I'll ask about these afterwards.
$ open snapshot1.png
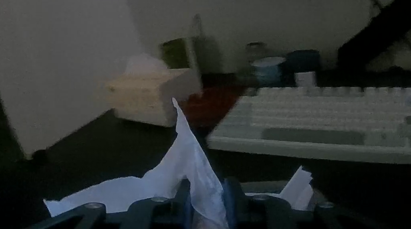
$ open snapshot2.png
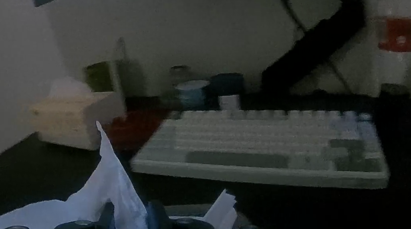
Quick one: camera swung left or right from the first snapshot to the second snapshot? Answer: right
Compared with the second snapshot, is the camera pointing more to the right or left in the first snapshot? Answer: left
